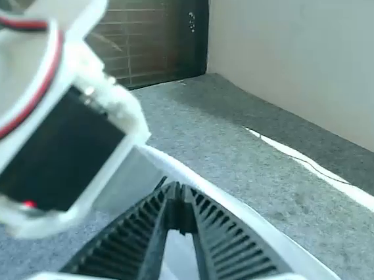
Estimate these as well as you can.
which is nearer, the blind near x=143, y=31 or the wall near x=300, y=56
The wall.

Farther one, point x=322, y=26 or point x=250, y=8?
Point x=250, y=8.

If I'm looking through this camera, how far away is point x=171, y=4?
0.711m.

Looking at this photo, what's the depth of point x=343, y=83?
0.511m.

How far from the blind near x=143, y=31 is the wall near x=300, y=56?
0.372m.

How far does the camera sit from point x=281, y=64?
0.608m.

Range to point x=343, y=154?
0.468m.

